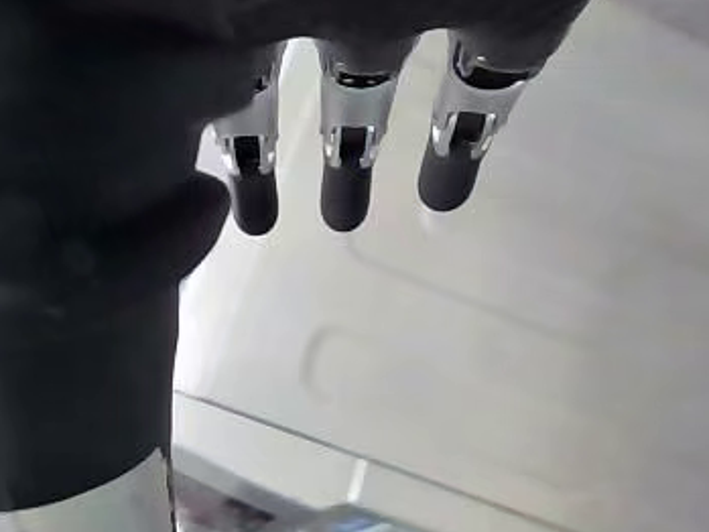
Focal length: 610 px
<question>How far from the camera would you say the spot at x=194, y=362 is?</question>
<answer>approximately 405 millimetres</answer>
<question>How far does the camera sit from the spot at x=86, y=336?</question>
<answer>approximately 57 millimetres</answer>
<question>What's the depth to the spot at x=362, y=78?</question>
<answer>approximately 153 millimetres</answer>
